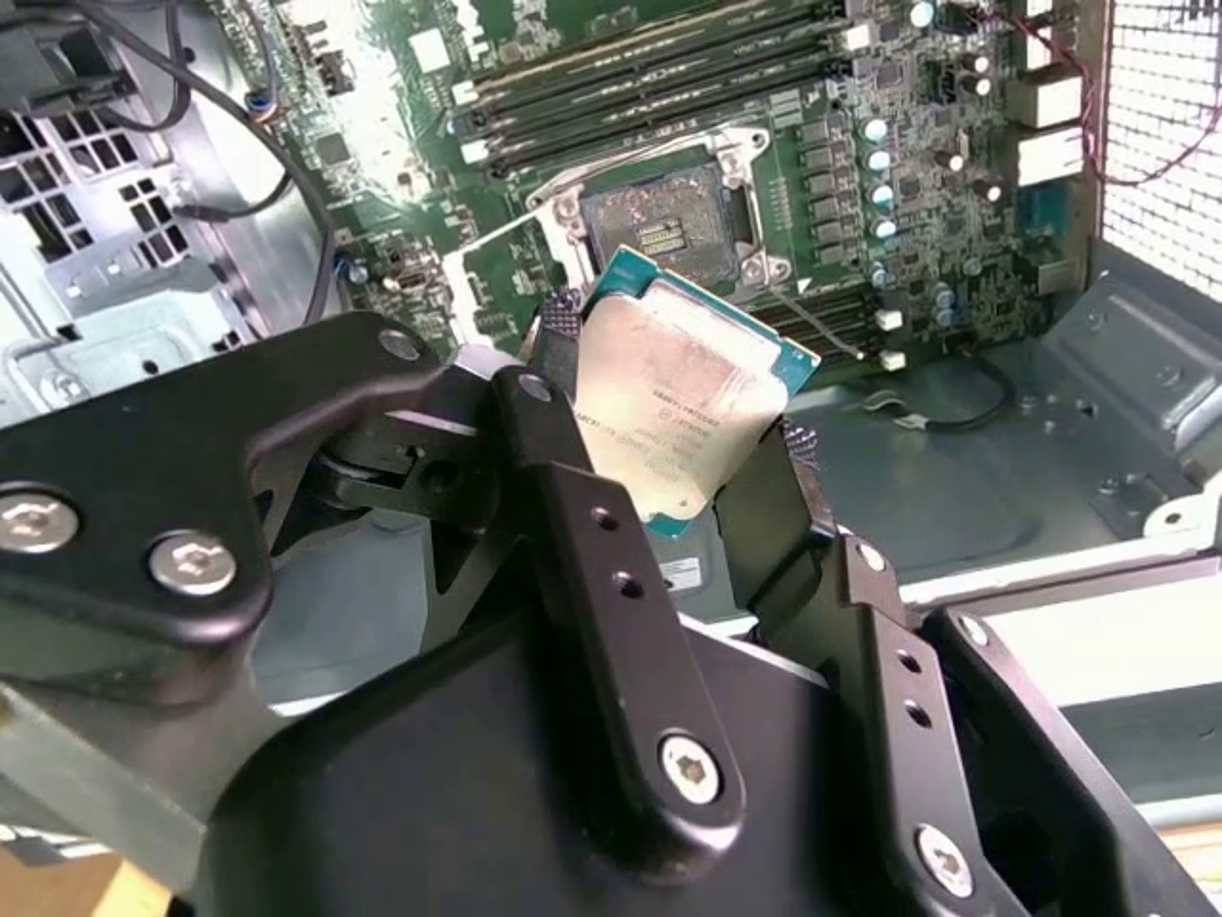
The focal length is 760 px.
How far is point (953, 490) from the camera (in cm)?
28.2
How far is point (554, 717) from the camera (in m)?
0.07
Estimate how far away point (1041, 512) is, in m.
0.26
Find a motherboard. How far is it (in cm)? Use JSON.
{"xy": [854, 163], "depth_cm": 30.8}
